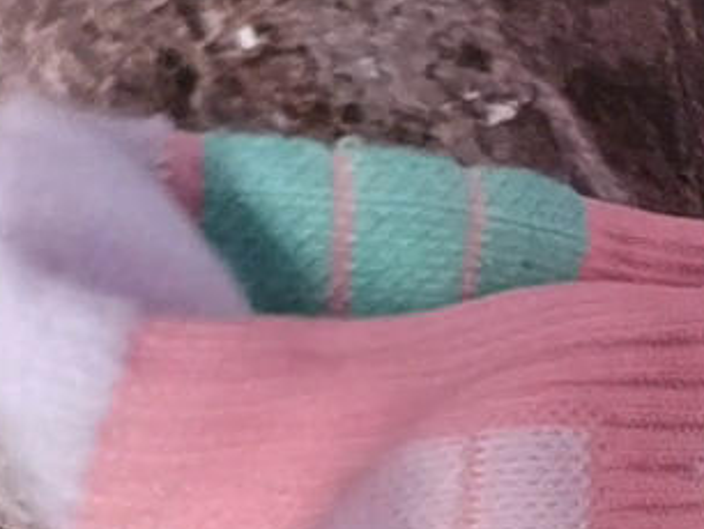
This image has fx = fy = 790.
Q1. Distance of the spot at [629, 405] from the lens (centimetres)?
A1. About 7.4 cm.

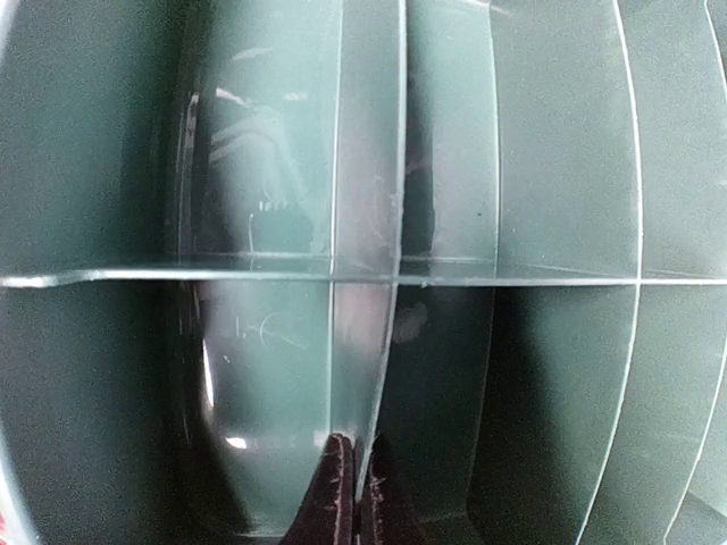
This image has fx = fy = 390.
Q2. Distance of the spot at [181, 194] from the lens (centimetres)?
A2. About 11.5 cm.

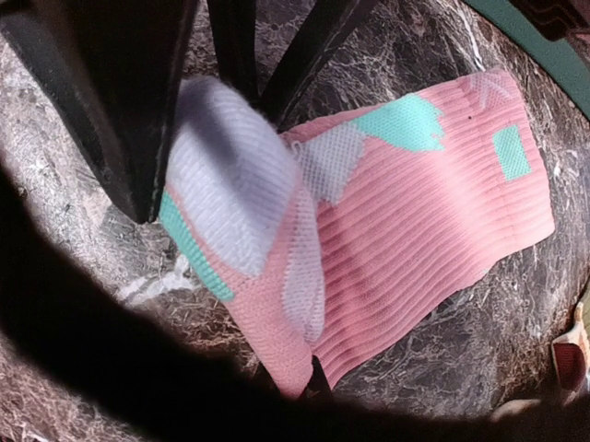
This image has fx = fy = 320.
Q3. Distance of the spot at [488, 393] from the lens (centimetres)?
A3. About 15.7 cm.

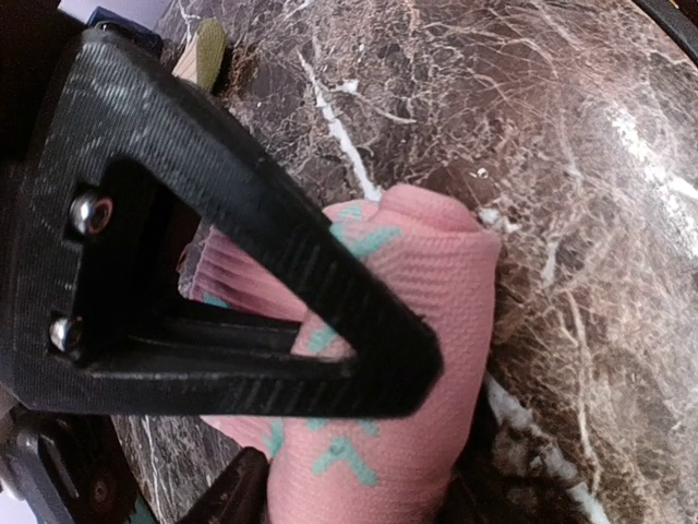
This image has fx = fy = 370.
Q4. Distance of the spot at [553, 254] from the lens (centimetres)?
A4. About 8.6 cm.

